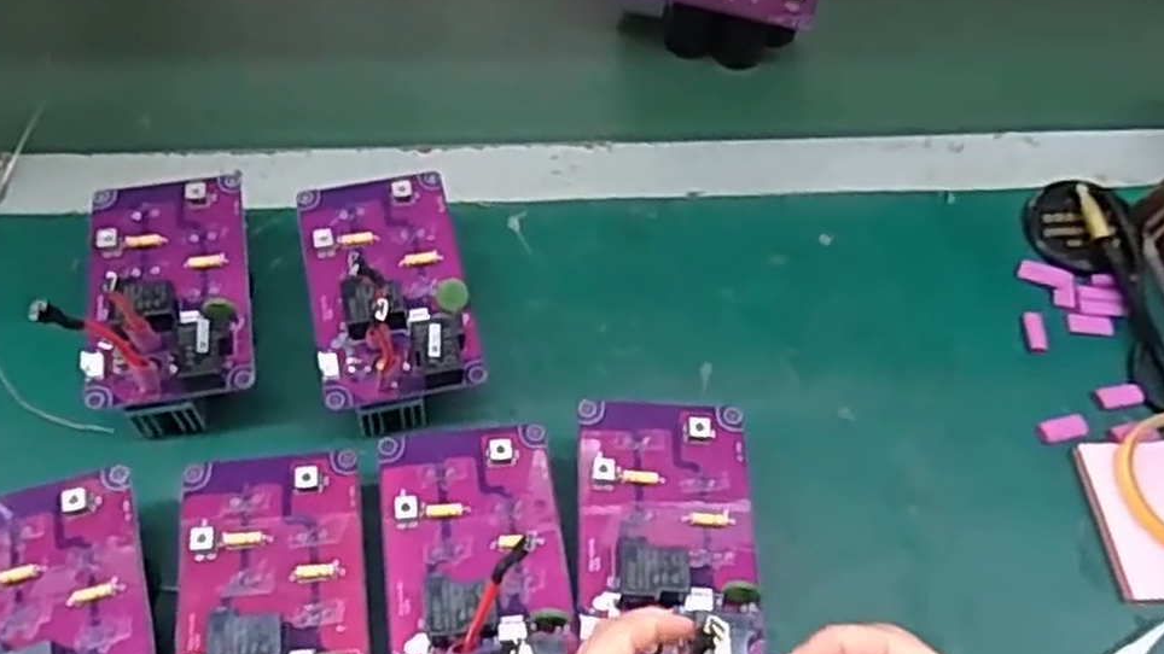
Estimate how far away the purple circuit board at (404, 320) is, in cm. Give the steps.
Edges: (369, 180), (414, 427)
Real span ≈ 14.2 cm
Apparent span = √((414 − 369)² + (427 − 180)²) = 251 px
Focal length ≈ 940 px
Depth = focal length × real span ÷ apparent span = 940 × 14.2 ÷ 251 = 53.2 cm
